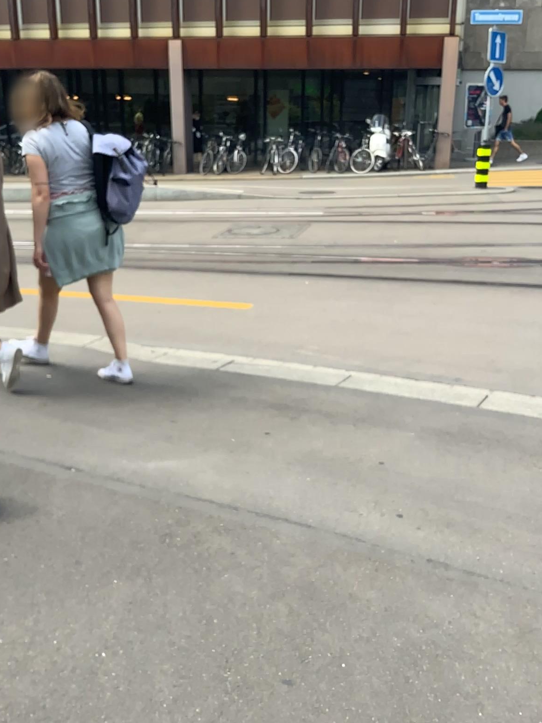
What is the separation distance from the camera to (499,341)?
15.5ft

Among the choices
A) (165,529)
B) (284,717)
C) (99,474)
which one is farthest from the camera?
(99,474)

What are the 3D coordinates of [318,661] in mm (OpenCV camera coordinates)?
(131, 823, 2063)

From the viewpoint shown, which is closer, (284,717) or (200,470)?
(284,717)

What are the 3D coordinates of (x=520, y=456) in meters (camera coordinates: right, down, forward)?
(1.10, 0.42, 3.29)

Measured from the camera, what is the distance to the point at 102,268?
414cm

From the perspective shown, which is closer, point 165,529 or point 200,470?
point 165,529

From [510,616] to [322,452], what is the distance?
4.19 ft

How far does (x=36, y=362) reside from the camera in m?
4.54

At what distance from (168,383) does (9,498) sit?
4.79 ft

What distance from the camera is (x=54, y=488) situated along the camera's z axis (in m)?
3.04

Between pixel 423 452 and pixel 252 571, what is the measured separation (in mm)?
1173

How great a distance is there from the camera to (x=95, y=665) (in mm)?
2056

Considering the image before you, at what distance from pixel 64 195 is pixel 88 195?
0.14m

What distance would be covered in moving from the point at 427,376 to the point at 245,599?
233cm

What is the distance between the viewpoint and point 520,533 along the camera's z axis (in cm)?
266

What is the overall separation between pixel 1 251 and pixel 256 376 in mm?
1558

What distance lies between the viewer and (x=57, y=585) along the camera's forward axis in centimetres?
241

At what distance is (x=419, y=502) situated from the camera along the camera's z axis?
2.90 metres

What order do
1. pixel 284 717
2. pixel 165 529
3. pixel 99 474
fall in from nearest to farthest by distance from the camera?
pixel 284 717, pixel 165 529, pixel 99 474

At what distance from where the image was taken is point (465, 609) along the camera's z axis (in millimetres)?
2258

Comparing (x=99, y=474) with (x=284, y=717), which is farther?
(x=99, y=474)

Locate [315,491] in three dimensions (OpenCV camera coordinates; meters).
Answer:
(0.18, 0.52, 3.00)
